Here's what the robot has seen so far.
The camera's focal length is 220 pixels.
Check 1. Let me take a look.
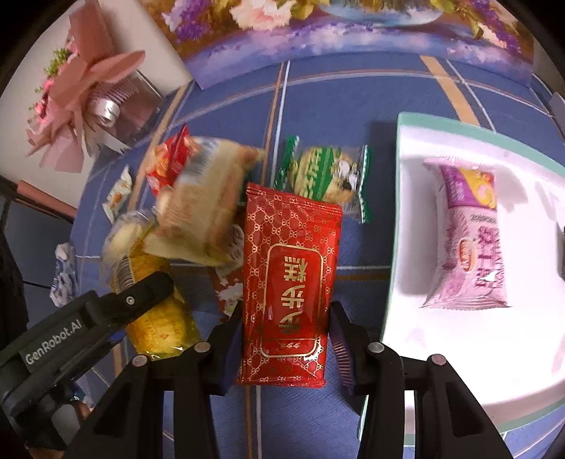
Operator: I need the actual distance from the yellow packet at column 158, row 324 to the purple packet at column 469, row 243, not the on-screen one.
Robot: ~190mm
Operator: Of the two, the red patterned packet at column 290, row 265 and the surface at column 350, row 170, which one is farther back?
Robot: The surface at column 350, row 170
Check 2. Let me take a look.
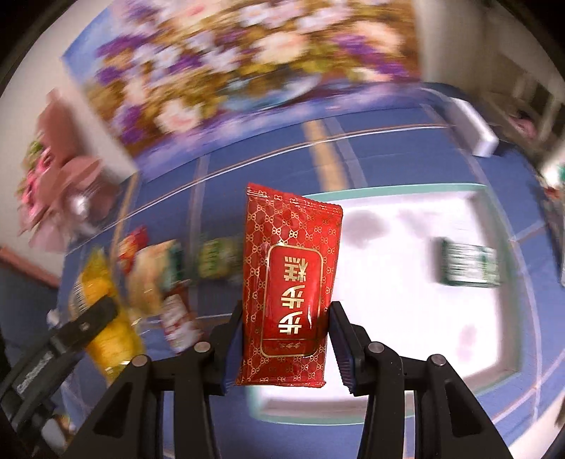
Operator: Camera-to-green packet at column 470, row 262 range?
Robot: ~182mm
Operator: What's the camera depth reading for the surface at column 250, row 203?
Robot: ~111mm
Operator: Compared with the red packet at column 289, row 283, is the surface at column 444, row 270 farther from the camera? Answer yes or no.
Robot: Yes
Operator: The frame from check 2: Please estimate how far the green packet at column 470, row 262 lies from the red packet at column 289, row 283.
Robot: ~220mm
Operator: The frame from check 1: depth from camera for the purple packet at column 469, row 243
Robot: ~89mm
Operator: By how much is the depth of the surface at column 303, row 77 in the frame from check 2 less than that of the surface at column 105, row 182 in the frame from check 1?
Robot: 75mm
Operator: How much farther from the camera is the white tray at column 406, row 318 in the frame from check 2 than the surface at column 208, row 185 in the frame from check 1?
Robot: 58mm
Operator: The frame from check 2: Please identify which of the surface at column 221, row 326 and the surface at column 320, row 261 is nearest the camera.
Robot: The surface at column 221, row 326
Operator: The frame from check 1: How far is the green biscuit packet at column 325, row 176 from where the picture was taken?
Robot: ~145mm
